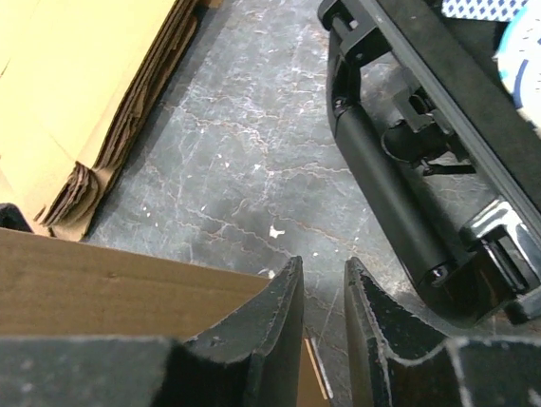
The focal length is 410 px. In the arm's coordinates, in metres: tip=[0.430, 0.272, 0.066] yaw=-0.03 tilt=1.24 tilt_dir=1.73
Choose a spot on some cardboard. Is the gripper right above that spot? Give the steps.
Cardboard: pixel (17, 283)
Going straight down, the gripper lands at: (377, 284)
Error right in the image ≈ -0.050 m
Error up in the image ≈ -0.013 m
Image right, in the arm's axes = (cos(yaw), sin(yaw)) = (cos(-0.03), sin(-0.03)) = (1.000, -0.030)
Image up, in the arm's axes = (-sin(yaw), cos(yaw)) = (0.030, 1.000)
Move = error right * image right + error up * image up = -0.050 * (1.000, -0.030) + (-0.013) * (0.030, 1.000) = (-0.050, -0.011) m
New position = tip + move = (0.430, 0.272) + (-0.050, -0.011) = (0.380, 0.261) m
Distance to move = sqrt((-0.050)^2 + (-0.011)^2) = 0.051 m
Lined up (within 0.02 m)? 0.051 >= 0.02, so no
